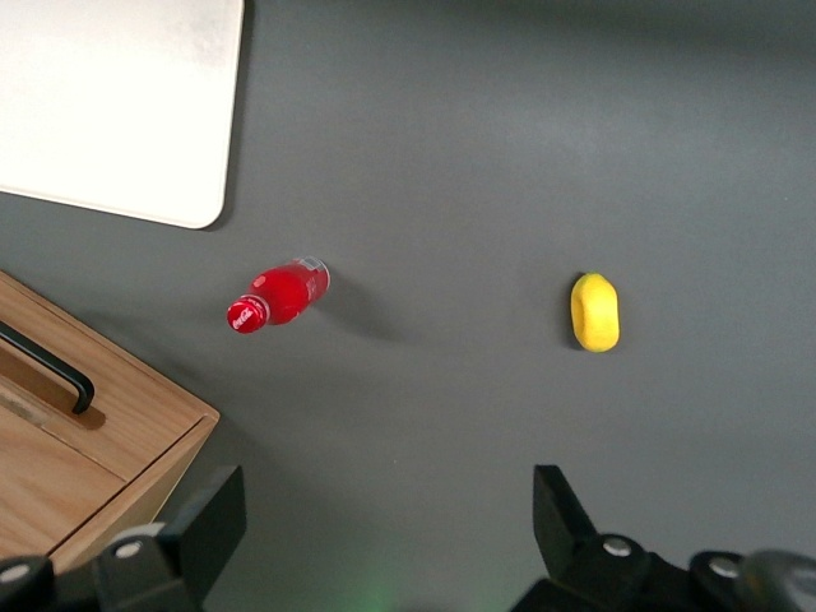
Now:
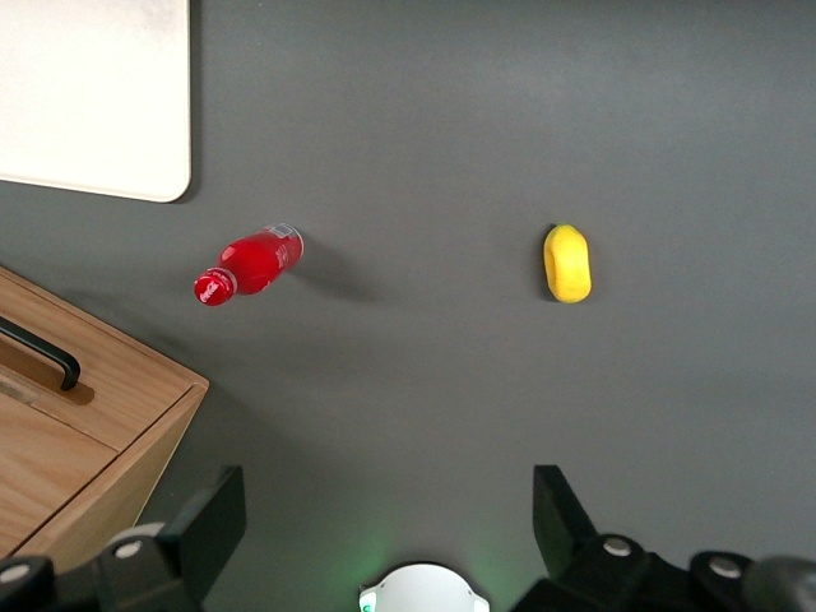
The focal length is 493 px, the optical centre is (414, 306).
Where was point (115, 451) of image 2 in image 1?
[123, 482]
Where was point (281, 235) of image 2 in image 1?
[310, 267]
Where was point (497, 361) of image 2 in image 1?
[518, 408]
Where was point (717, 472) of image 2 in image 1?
[740, 537]
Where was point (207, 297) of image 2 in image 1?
[239, 324]
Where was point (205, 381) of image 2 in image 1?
[216, 413]
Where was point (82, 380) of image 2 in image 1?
[94, 404]
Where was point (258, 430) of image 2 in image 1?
[265, 467]
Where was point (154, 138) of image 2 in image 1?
[191, 165]
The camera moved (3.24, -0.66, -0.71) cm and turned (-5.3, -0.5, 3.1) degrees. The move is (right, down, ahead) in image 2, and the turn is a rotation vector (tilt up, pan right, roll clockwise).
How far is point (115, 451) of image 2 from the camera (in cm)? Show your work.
In image 1: (123, 482)
Lens distortion: small
With the camera's turn undone = (123, 482) rotated by (5.3, 0.5, -3.1) degrees = (146, 446)
Shift in x = 146 − 115 = 31 px
Pixels from centre = 146 − 414 = -268 px
Depth = (focal length × move right − pixels from centre × move ahead) ÷ shift = (493 × 3.24 − (-268) × (-0.71)) ÷ 31 = (1597.32 − 190.28) ÷ 31 = 1407.04 ÷ 31 = 45.4 cm
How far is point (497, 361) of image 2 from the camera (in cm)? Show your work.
In image 1: (518, 408)
Lens distortion: small
With the camera's turn undone = (518, 408) rotated by (5.3, 0.5, -3.1) degrees = (525, 356)
Shift in x = 525 − 497 = 28 px
Pixels from centre = 525 − 414 = 111 px
Depth = (focal length × move right − pixels from centre × move ahead) ÷ shift = (493 × 3.24 − 111 × (-0.71)) ÷ 28 = (1597.32 − (-78.81)) ÷ 28 = 1676.13 ÷ 28 = 59.9 cm
